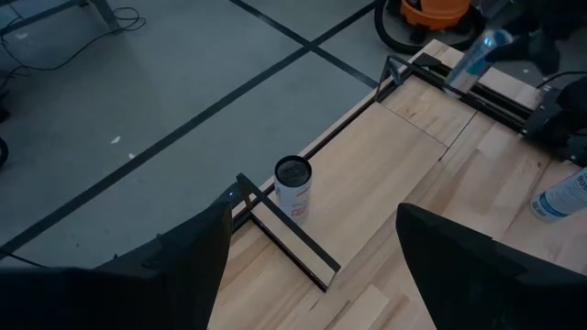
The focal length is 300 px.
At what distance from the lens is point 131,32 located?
230.2cm

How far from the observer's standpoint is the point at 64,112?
6.099ft

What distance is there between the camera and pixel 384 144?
65.3 cm

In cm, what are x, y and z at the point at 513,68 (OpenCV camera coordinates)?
(155.4, -71.3, 209.8)

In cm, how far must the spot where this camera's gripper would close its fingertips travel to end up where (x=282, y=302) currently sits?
47.1

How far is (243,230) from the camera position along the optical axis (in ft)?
1.95

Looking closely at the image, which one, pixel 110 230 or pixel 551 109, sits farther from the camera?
pixel 110 230

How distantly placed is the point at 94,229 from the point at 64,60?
1.43 metres

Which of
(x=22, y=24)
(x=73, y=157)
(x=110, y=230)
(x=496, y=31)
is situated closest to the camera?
(x=496, y=31)

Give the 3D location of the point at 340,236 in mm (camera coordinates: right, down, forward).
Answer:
(82, 125, 543)

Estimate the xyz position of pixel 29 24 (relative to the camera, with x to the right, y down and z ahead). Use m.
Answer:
(-1.950, -1.054, 2.160)

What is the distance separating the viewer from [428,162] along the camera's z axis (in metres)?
0.63

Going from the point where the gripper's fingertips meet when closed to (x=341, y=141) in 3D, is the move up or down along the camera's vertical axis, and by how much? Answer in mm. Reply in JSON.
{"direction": "up", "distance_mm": 77}

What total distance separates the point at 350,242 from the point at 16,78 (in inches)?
102.74

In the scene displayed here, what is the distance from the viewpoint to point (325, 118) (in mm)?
1848

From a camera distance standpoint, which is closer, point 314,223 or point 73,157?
point 314,223

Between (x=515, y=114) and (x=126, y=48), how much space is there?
8.060 feet

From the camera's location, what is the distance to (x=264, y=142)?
1746 millimetres

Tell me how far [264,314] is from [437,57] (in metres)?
0.83

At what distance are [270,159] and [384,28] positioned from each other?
150.2cm

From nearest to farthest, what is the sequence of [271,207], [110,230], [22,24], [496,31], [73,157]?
1. [271,207]
2. [496,31]
3. [110,230]
4. [73,157]
5. [22,24]

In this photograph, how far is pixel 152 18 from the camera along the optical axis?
7.883 ft

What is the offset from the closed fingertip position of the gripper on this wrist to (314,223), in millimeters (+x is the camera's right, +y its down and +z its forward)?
(24, 84, 447)

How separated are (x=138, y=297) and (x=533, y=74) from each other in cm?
272.0

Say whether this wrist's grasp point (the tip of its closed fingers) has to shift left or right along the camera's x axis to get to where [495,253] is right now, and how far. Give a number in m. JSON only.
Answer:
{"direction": "right", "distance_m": 0.036}

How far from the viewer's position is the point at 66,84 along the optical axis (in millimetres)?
1989

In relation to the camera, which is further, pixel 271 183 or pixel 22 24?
pixel 22 24
